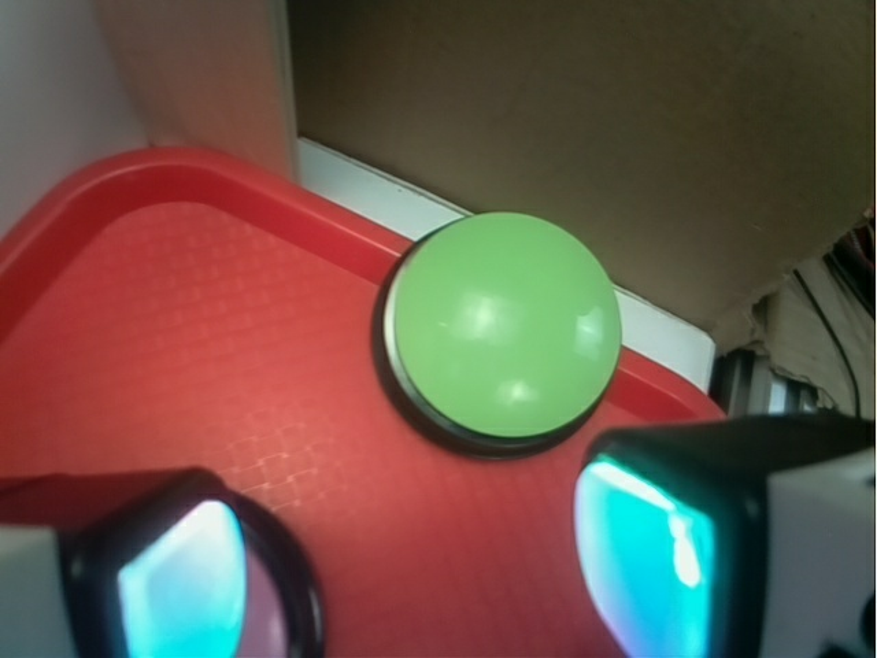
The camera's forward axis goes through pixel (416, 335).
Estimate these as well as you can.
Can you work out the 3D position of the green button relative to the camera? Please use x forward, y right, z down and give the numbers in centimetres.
13.8, 2.7, -0.8
